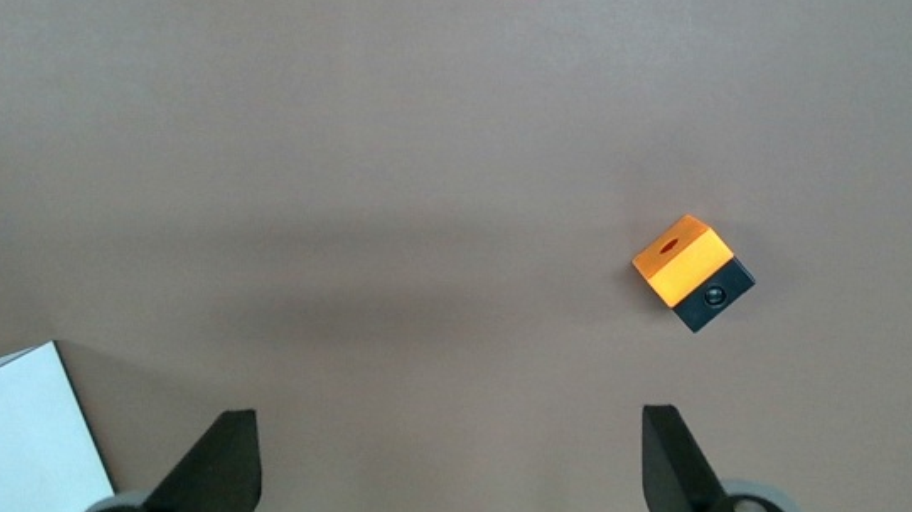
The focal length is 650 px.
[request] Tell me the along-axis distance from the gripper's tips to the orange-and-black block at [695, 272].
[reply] approx. 39.7 cm
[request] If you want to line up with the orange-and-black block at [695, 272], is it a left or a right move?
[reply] right
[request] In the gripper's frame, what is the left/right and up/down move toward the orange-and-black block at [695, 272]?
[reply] right: 19.0 cm; down: 6.6 cm
